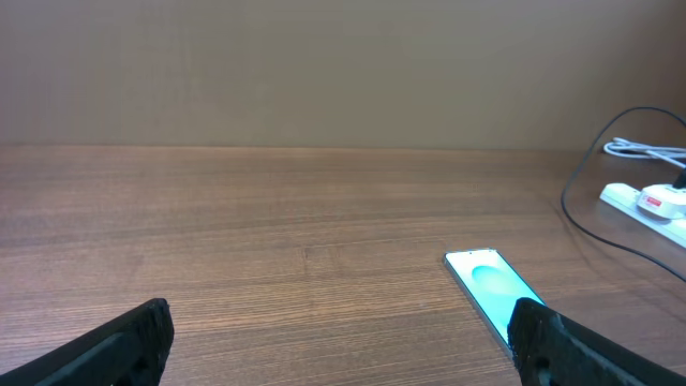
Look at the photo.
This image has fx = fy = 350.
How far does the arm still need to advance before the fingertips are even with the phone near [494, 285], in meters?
0.206

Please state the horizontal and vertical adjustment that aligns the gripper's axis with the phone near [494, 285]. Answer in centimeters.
15.4 right / 16.8 down

